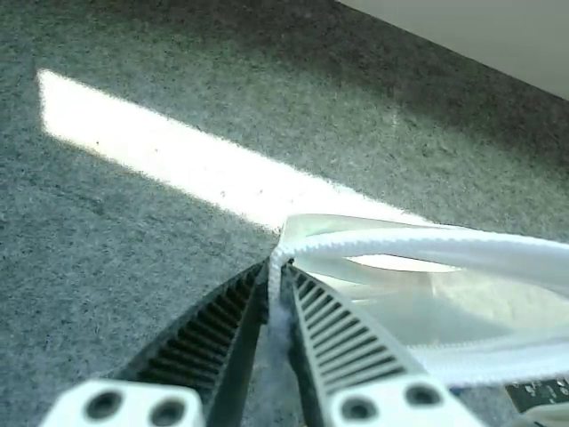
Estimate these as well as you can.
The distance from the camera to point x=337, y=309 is 109 mm.
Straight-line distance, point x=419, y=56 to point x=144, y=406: 416 mm.
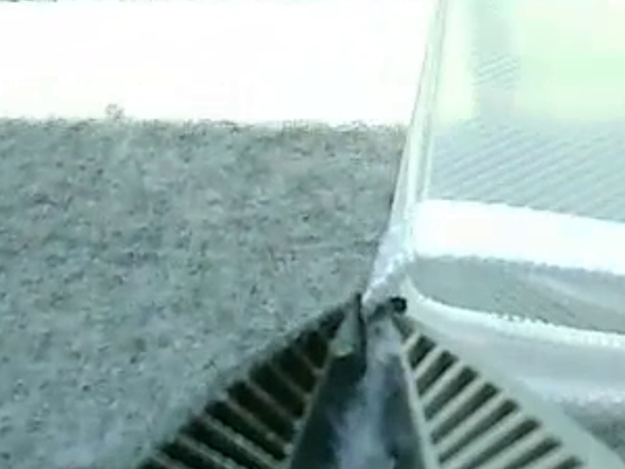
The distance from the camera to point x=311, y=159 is 259 mm.
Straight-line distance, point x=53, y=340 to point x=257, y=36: 112 mm.
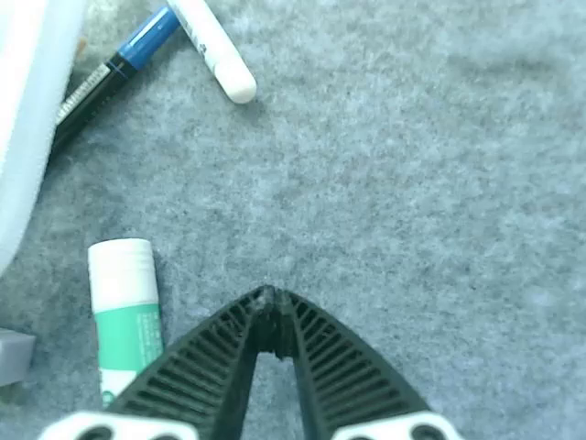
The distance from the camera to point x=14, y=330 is 150 mm.
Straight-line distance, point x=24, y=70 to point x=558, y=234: 170 mm.
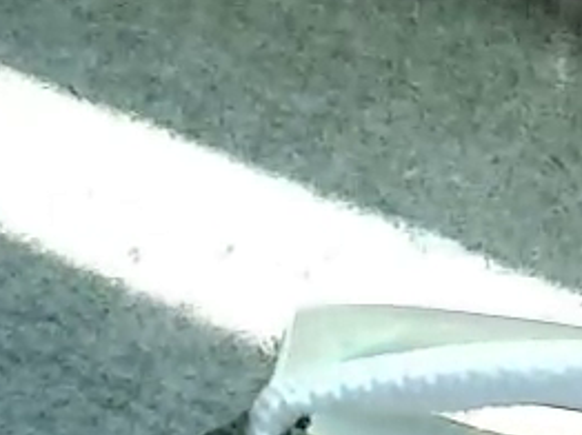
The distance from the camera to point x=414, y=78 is 354 mm.
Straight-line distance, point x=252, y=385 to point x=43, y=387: 59 mm.
